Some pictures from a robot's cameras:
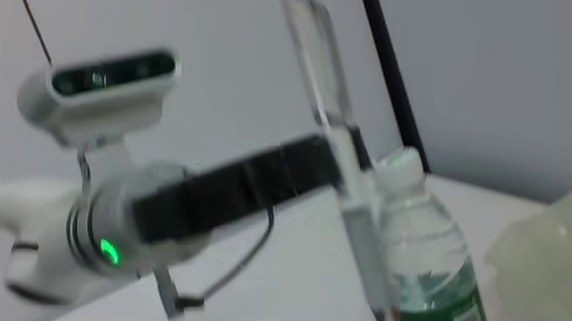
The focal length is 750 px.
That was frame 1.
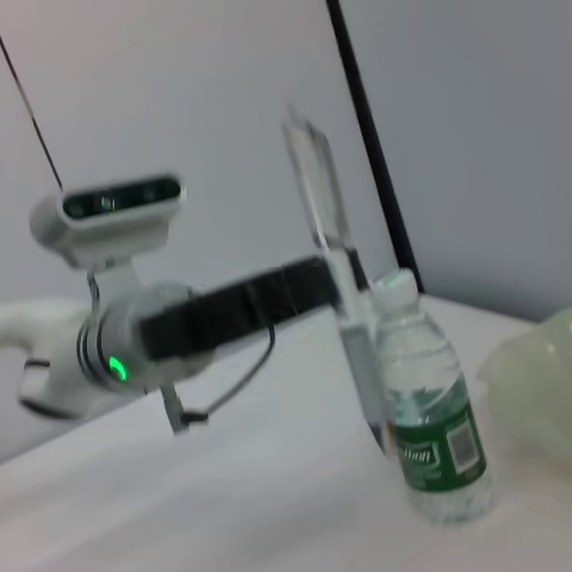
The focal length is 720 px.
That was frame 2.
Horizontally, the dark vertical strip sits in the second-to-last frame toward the right.
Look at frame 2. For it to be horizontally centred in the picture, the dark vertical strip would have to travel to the left.
